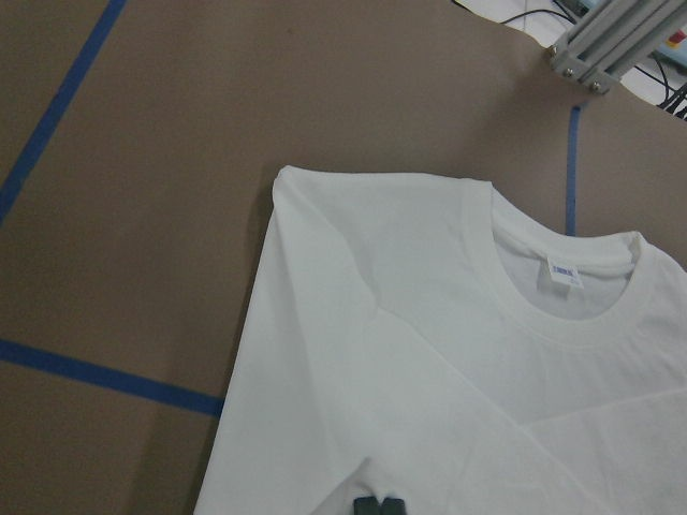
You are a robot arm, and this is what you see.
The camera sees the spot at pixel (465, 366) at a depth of 34.9 cm.
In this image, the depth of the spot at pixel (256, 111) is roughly 36.8 cm.
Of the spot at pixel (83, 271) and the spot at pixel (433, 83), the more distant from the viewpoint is the spot at pixel (433, 83).
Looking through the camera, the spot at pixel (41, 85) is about 31.9 cm away.
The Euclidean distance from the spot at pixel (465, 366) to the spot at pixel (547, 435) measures 7.6 cm.
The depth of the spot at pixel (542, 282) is 40.2 cm.
